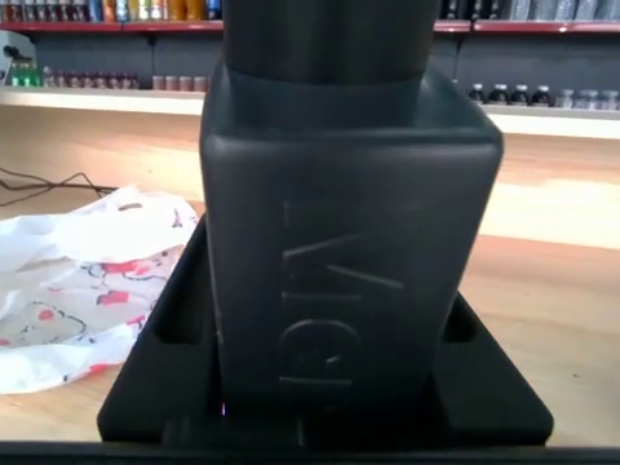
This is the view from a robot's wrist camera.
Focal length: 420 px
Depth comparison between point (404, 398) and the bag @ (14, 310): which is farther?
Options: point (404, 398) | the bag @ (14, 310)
the bag @ (14, 310)
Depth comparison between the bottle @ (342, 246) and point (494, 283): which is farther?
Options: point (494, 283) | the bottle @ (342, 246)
point (494, 283)
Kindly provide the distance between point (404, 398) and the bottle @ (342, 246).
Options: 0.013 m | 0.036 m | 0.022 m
0.036 m
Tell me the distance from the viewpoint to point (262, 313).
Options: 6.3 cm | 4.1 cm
6.3 cm
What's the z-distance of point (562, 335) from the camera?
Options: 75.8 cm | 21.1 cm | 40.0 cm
40.0 cm
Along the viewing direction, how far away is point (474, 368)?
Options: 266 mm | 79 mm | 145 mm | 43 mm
79 mm
